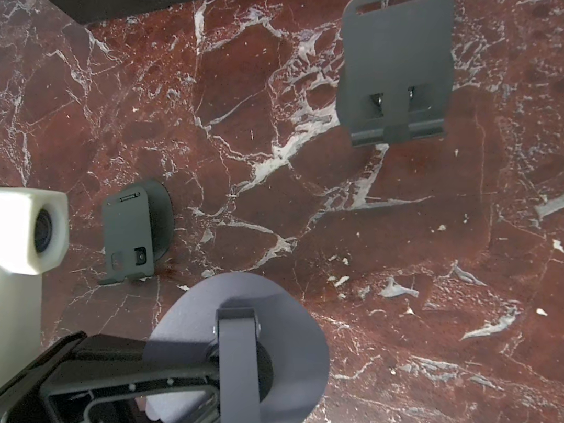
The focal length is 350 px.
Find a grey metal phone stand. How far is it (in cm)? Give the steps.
Location: (395, 85)
Opposite edges: (344, 58), (452, 60)
Size in pixels = √((452 - 344)² + (60 - 58)²) = 108 px
Actual size ≈ 6.2 cm
Distance = focal length · actual size / size in pixels = 350 · 6.2 / 108 = 20.1 cm
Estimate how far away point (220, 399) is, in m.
0.153
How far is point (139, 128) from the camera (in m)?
0.371
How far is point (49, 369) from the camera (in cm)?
14.7
